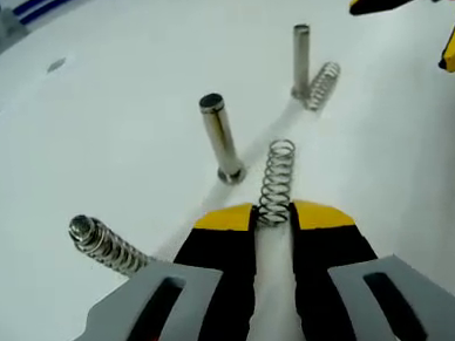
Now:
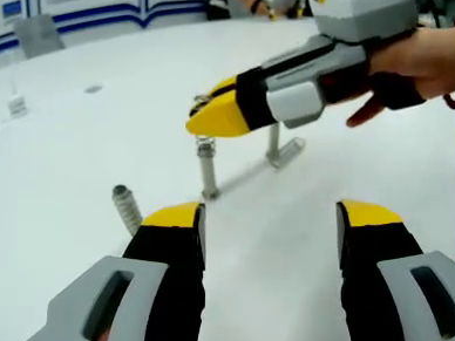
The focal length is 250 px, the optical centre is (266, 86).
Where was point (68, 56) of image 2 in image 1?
[30, 42]
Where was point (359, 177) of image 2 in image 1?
[417, 106]
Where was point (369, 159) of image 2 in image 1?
[418, 82]
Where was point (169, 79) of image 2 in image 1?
[143, 28]
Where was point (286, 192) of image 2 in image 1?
[340, 144]
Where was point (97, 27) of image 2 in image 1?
[62, 5]
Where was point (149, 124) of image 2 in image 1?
[127, 88]
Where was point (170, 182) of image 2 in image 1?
[171, 166]
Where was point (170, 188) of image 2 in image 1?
[173, 175]
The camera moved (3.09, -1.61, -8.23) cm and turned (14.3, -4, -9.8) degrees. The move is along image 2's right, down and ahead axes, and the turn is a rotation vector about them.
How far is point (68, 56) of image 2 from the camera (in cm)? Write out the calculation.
Same point in image 1: (30, 42)
Lens distortion: too large to triangulate
Estimated depth ≈ 64.1 cm
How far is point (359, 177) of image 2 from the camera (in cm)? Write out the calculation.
Same point in image 1: (417, 106)
Lens distortion: too large to triangulate
Estimated depth ≈ 24.3 cm
